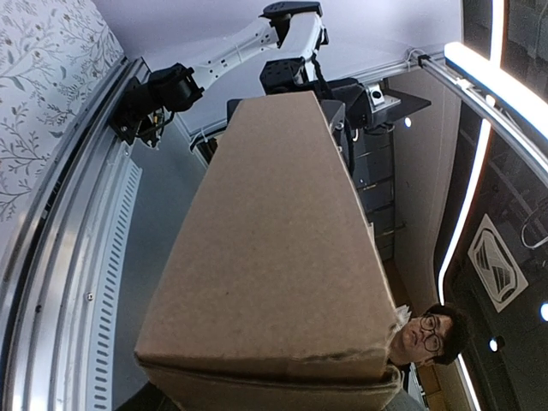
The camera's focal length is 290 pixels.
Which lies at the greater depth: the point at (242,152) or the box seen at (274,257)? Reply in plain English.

Looks like the point at (242,152).

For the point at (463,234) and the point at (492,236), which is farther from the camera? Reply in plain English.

I think the point at (463,234).

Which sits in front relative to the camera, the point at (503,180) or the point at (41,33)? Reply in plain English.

Closer: the point at (41,33)

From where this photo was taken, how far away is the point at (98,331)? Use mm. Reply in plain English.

It's about 284 mm away.

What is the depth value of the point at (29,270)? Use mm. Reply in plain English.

Roughly 227 mm from the viewpoint.

